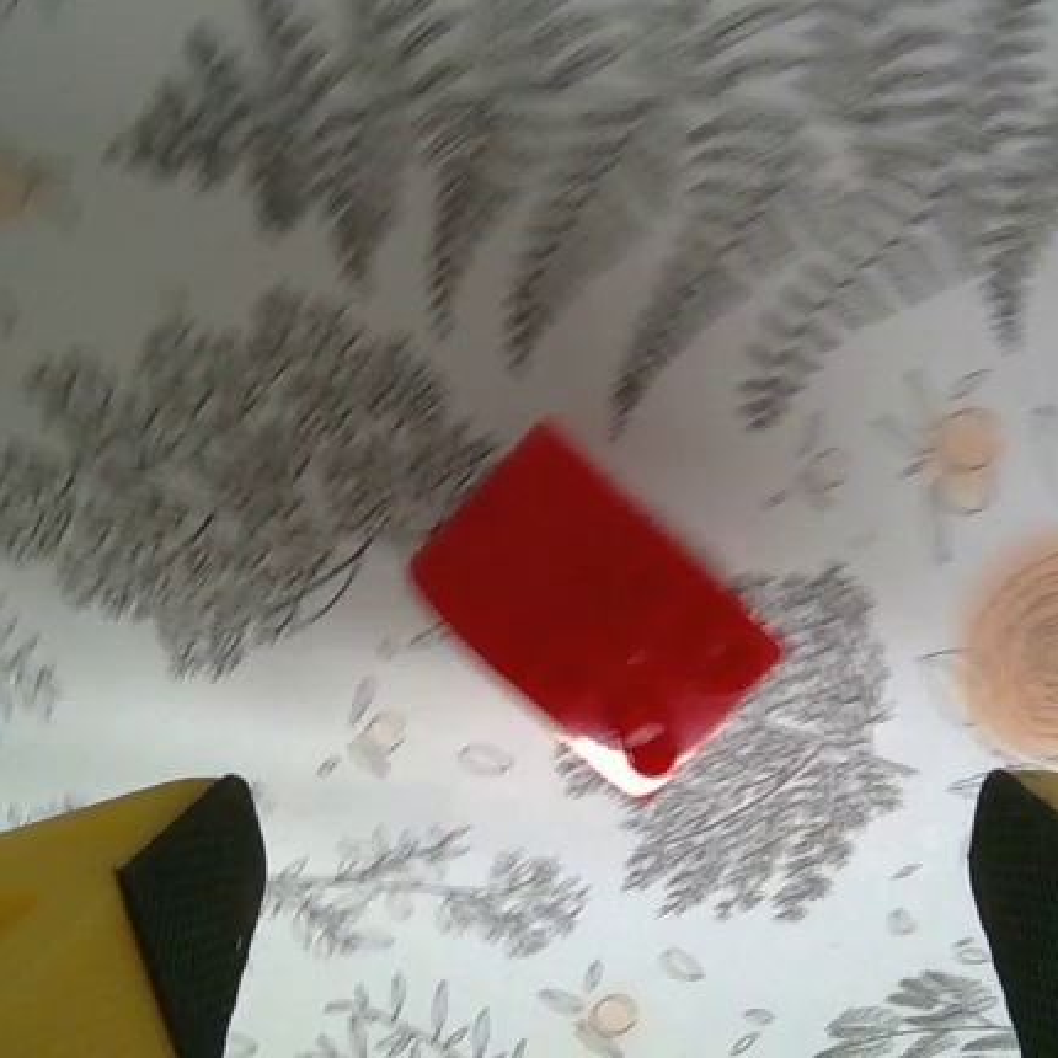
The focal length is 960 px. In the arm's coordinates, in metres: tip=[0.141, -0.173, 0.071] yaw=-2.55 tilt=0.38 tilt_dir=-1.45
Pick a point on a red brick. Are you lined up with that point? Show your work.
Red brick: pixel (594, 608)
Where the gripper would land: (559, 681)
Error right in the image ≈ 0.004 m
Error up in the image ≈ 0.010 m
Image right, in the arm's axes = (cos(yaw), sin(yaw)) = (cos(-2.55), sin(-2.55)) = (-0.830, -0.558)
Image up, in the arm's axes = (-sin(yaw), cos(yaw)) = (0.558, -0.830)
Move = error right × image right + error up × image up = 0.004 × (-0.830, -0.558) + 0.010 × (0.558, -0.830) = (0.002, -0.011) m
New position = tip + move = (0.141, -0.173) + (0.002, -0.011) = (0.143, -0.184) m
Distance to move = √(0.002² + (-0.011)²) = 0.011 m
Lined up (within 0.02 m)? 0.011 < 0.02, so yes
